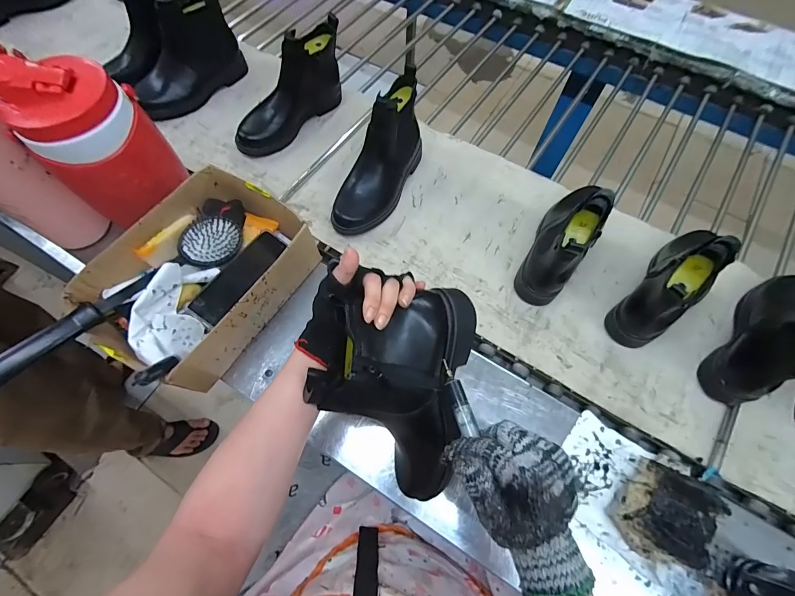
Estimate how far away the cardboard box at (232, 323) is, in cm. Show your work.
Edges: (271, 195), (126, 364)
Real span: about 31.9 cm
Span in pixels = sqrt((271 - 126)^2 + (364 - 195)^2) = 223 px
Focal length: about 360 px
Depth = focal length * real span / span in pixels = 360 * 31.9 / 223 = 51.5 cm
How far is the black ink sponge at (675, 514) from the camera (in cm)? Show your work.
Edges: (615, 492), (713, 538)
Real span: about 12.5 cm
Span in pixels = sqrt((713 - 615)^2 + (538 - 492)^2) = 108 px
Depth = focal length * real span / span in pixels = 360 * 12.5 / 108 = 41.7 cm
